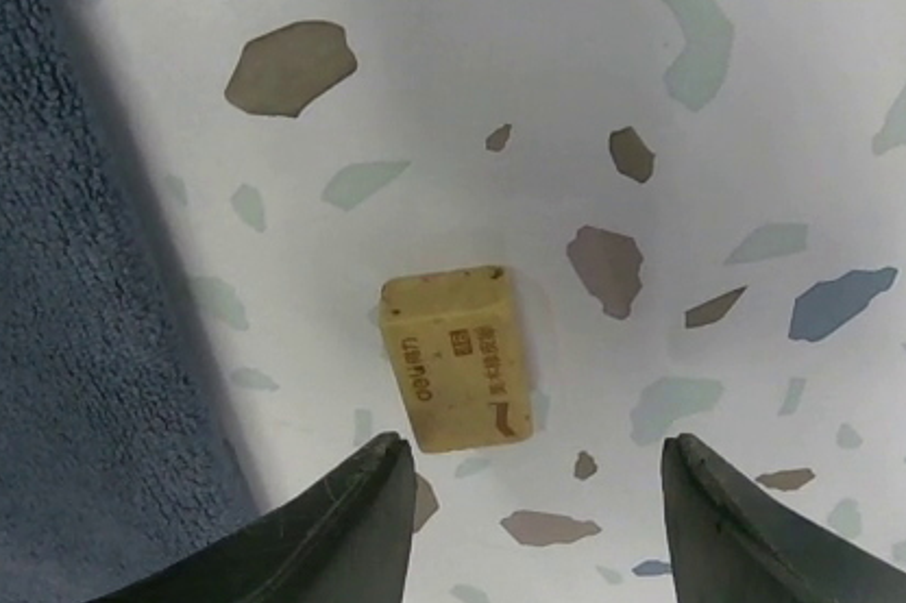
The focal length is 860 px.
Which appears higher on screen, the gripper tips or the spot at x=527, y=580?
The gripper tips.
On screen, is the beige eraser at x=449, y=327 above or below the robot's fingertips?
Above.
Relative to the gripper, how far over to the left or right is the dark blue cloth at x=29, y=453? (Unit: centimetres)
Left: 9.3 cm.
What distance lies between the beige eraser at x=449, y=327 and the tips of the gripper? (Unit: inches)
About 1.0 in.
